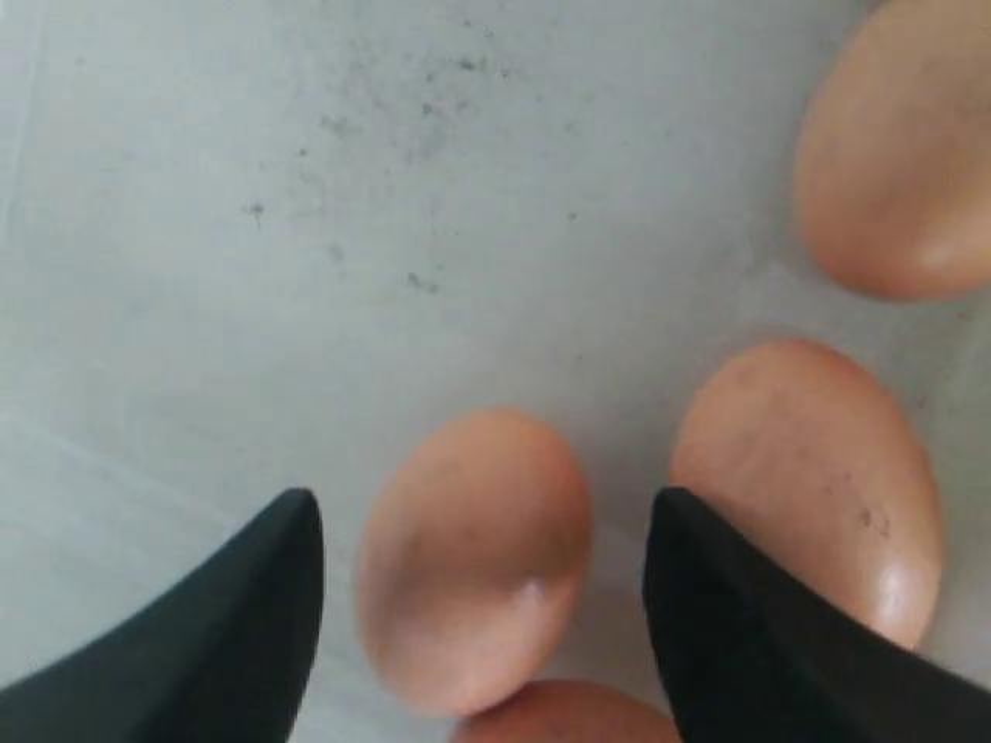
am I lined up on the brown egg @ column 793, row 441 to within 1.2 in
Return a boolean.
False
